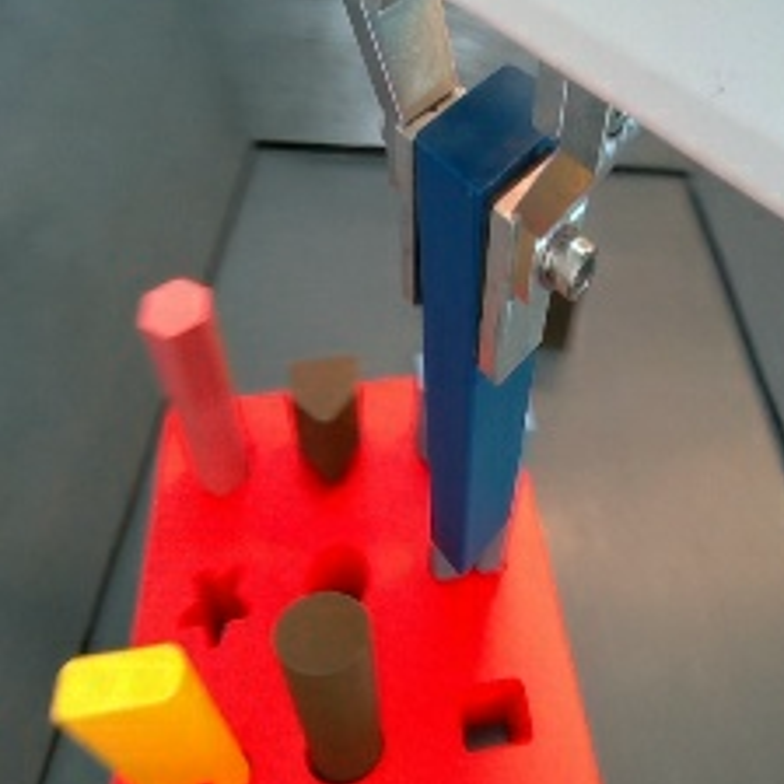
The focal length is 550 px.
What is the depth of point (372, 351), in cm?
47.0
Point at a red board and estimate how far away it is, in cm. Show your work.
Location: (477, 656)
Edges: (138, 621), (558, 621)
Span in pixels = 558 - 138 = 420 px
Physical span: about 22.8 cm
Depth = focal length * physical span / span in pixels = 550 * 22.8 / 420 = 29.9 cm
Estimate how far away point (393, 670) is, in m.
0.287
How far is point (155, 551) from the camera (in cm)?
31.3
